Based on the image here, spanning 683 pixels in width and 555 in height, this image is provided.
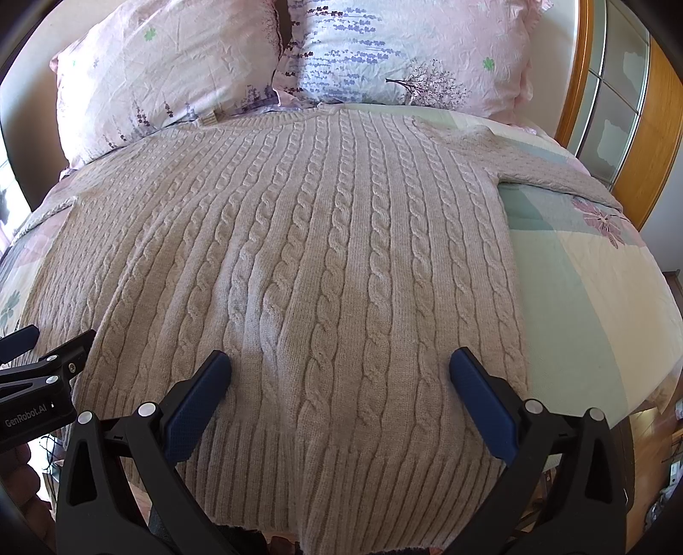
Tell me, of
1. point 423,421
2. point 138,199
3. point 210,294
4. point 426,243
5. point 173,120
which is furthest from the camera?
point 173,120

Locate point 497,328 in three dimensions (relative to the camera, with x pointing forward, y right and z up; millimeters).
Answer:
(111, 78, -25)

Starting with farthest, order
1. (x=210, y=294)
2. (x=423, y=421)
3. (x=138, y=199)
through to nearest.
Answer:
(x=138, y=199) → (x=210, y=294) → (x=423, y=421)

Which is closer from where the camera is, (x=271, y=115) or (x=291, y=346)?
(x=291, y=346)

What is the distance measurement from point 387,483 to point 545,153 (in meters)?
0.47

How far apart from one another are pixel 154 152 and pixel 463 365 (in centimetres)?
40.2

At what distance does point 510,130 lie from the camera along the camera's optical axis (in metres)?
0.31

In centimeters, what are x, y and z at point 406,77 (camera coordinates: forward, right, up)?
(29.9, 10.1, 30.2)

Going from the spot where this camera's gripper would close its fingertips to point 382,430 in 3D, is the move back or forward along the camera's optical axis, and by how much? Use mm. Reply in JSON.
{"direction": "back", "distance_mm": 42}

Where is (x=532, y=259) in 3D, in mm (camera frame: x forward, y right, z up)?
(148, 136, 14)

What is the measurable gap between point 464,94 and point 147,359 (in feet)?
1.60

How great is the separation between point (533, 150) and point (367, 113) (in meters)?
0.26

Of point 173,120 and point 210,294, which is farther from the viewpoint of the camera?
point 173,120

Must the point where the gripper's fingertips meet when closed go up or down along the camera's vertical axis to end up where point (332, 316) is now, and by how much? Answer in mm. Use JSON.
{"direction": "up", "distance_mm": 20}

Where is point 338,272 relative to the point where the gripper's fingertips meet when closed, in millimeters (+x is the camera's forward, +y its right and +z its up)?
(3, -2, 40)

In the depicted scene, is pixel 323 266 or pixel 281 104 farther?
pixel 281 104

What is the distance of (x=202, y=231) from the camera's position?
0.495 ft

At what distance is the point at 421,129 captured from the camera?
0.872 ft

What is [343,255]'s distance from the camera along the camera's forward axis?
5.50 inches

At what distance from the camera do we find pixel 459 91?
0.30 m

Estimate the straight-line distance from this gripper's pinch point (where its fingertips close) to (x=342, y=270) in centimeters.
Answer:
4.1

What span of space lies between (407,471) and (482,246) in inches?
5.16

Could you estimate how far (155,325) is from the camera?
0.11 meters

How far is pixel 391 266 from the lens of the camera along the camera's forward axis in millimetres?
136

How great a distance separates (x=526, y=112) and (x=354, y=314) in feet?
1.98

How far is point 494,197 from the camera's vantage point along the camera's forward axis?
0.17m

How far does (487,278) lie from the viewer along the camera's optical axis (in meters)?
0.13
